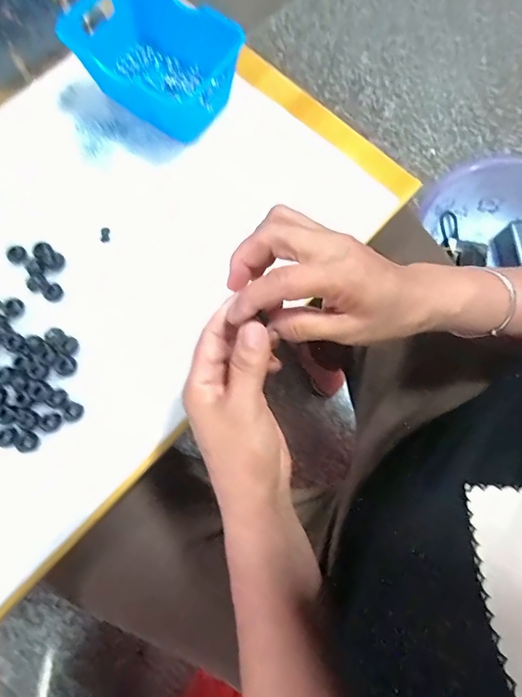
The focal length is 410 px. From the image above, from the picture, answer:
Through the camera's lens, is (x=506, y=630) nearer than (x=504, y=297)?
Yes

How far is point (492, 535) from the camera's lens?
21.2 centimetres

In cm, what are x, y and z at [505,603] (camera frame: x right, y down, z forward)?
(11.2, 11.7, 18.8)

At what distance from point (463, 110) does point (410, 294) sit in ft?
3.381

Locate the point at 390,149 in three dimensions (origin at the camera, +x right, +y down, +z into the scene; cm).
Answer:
(31.7, -48.8, 101.2)

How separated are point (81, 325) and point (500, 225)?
0.701 meters

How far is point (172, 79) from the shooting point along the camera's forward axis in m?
0.433

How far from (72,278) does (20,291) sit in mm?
47

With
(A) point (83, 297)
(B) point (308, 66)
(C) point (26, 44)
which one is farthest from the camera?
(B) point (308, 66)

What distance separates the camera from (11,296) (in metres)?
0.381

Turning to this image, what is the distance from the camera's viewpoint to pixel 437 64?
1034mm

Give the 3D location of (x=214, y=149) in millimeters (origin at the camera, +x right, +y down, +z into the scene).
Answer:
(-49, -205, 426)

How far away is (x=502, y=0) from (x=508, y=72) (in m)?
0.235

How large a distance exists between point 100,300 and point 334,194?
0.848 feet

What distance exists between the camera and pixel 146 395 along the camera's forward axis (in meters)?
0.414

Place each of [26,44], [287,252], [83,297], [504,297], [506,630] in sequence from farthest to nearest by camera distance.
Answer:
[26,44] > [83,297] > [504,297] > [287,252] > [506,630]

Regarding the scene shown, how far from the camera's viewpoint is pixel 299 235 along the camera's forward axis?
245mm

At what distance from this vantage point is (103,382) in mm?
395

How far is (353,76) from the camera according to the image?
3.430ft

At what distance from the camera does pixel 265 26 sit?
3.508 feet

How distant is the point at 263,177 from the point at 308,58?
87.1 centimetres

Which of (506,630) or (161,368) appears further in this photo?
(161,368)

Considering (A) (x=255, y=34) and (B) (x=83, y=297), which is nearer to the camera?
(B) (x=83, y=297)
